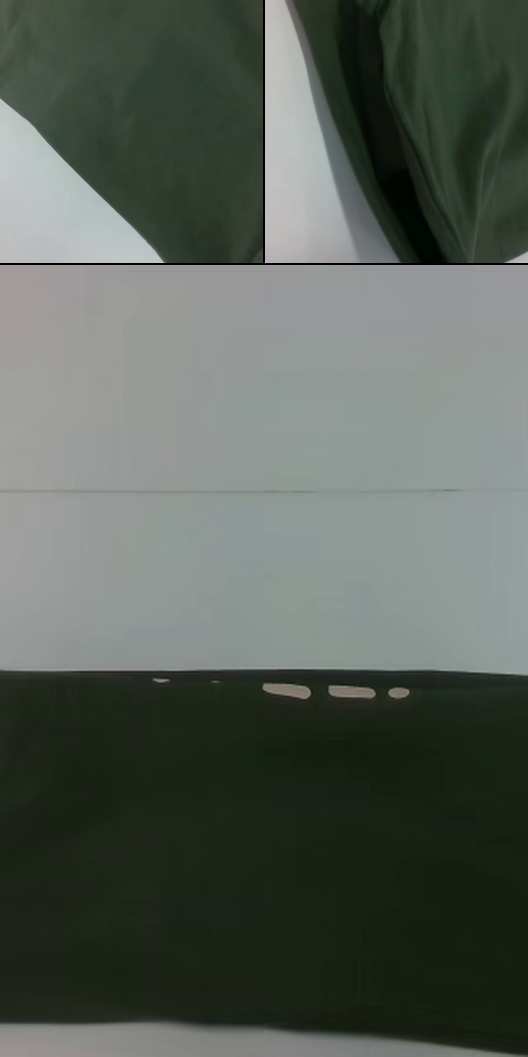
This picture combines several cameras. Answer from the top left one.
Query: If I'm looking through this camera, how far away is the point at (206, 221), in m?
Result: About 0.214 m
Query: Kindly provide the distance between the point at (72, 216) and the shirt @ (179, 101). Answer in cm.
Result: About 10.5 cm
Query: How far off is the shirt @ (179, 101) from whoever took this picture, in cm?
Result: About 23.6 cm
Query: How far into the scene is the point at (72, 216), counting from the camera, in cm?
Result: About 27.1 cm
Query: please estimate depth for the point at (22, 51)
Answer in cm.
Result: About 31.3 cm
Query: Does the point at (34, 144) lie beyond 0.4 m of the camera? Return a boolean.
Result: False
